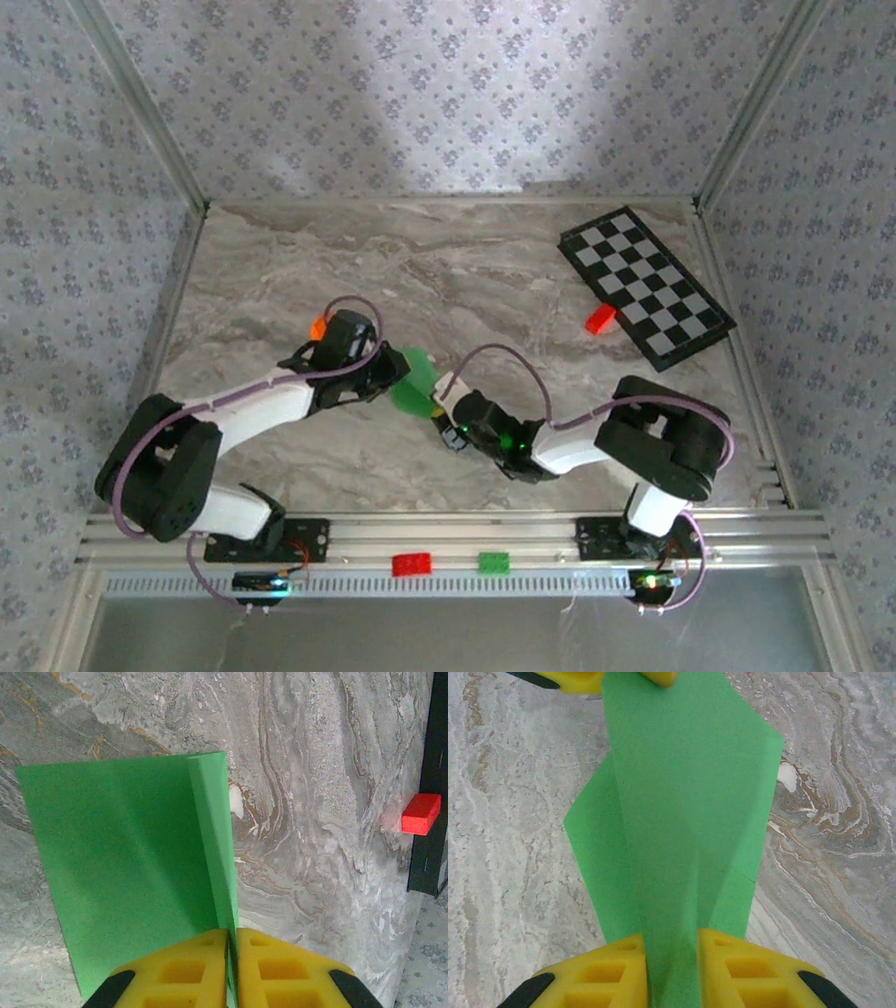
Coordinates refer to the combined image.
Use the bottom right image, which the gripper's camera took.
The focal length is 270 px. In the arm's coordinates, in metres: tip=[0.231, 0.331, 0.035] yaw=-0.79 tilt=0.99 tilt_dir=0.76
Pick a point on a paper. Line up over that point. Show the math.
Paper: pixel (686, 812)
Where the gripper would land: (675, 943)
Offset right in the image ≈ 0.005 m
Offset up in the image ≈ 0.052 m
Image right, in the arm's axes = (cos(yaw), sin(yaw)) = (cos(-0.79), sin(-0.79)) = (0.704, -0.710)
Image up, in the arm's axes = (-sin(yaw), cos(yaw)) = (0.710, 0.704)
Move = offset right · image right + offset up · image up = 0.005 · (0.704, -0.710) + 0.052 · (0.710, 0.704) = (0.040, 0.033) m
Goal = tip + move = (0.231, 0.331) + (0.040, 0.033) = (0.271, 0.364) m
Length of the move = √(0.040² + 0.033²) = 0.052 m
Already lined up (within 0.02 m)? 0.052 ≥ 0.02, so no
